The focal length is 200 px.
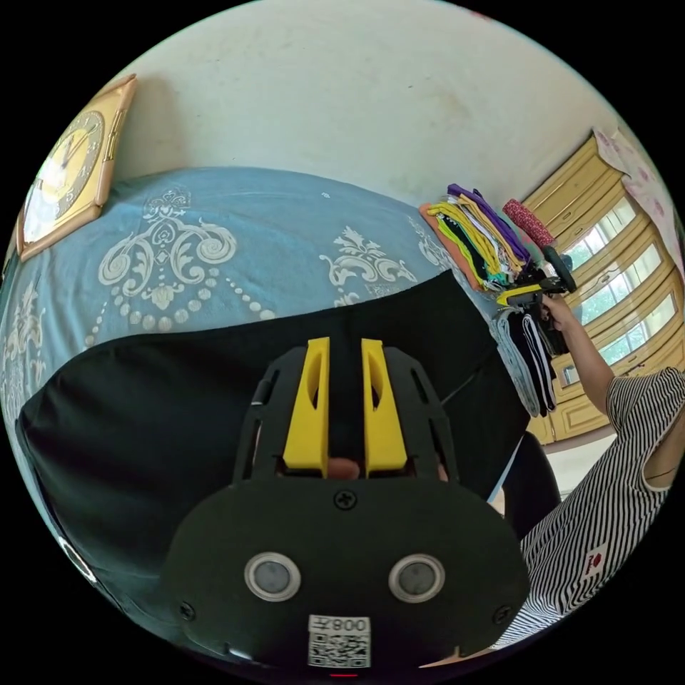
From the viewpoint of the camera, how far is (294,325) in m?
0.285

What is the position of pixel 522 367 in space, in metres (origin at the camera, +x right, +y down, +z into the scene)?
(0.661, 0.071, 0.572)

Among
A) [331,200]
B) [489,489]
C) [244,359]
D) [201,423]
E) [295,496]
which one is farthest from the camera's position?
[331,200]

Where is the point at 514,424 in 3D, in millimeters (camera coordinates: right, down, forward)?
(521, 234, 458)

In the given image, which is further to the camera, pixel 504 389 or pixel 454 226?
pixel 454 226

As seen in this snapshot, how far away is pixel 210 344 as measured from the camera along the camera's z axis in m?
0.219

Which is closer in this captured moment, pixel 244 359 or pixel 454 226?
pixel 244 359

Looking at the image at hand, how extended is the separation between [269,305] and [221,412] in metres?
0.166

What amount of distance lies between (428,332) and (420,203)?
81.5 cm

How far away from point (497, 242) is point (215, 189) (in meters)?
0.907

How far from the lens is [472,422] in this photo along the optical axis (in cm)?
37.1

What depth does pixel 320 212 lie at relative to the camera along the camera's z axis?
0.429 m

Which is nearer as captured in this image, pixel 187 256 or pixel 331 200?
pixel 187 256

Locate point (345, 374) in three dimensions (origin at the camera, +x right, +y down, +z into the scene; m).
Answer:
(0.000, 0.038, 0.290)

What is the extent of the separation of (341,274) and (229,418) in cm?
31.3

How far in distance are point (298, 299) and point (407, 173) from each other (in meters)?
0.808

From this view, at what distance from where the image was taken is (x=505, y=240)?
529 mm

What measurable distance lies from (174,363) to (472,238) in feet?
3.080

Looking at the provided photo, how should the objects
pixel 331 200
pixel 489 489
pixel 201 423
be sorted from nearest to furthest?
pixel 201 423, pixel 489 489, pixel 331 200

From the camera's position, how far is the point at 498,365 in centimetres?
53.1

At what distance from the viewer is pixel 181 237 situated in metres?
0.249

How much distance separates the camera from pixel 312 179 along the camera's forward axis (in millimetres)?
490

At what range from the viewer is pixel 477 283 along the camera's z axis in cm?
68.0
